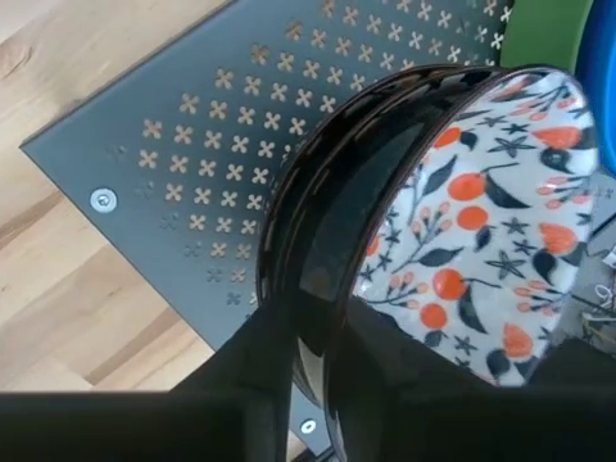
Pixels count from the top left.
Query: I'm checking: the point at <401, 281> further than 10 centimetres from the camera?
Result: yep
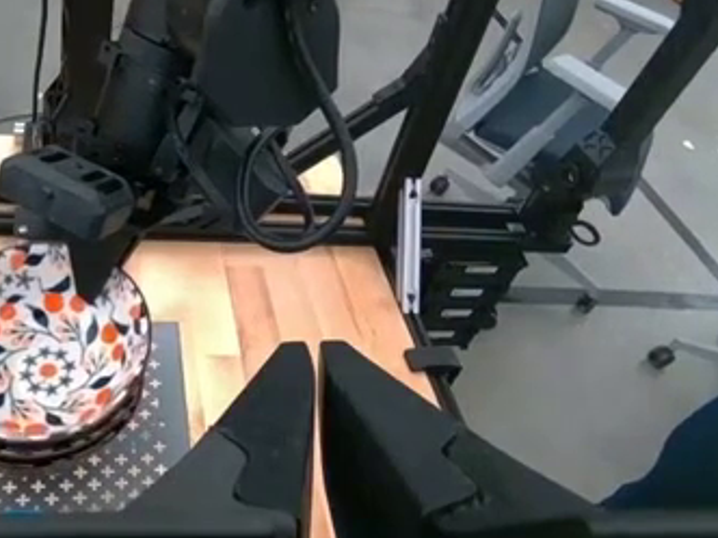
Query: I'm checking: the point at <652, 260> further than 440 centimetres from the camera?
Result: nope
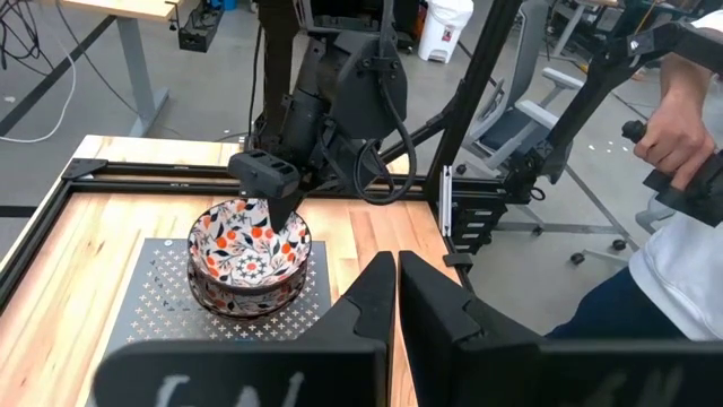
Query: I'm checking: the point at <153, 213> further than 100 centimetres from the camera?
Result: nope
